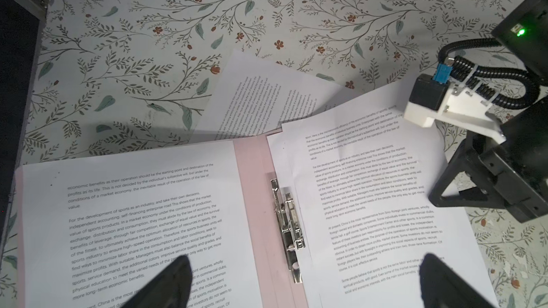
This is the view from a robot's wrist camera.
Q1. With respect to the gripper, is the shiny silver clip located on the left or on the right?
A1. left

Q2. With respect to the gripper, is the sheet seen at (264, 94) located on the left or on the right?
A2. left

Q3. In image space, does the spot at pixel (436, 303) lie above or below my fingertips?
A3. below

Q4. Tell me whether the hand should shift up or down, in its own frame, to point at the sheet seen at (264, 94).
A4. down

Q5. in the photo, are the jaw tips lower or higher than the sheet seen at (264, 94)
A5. lower

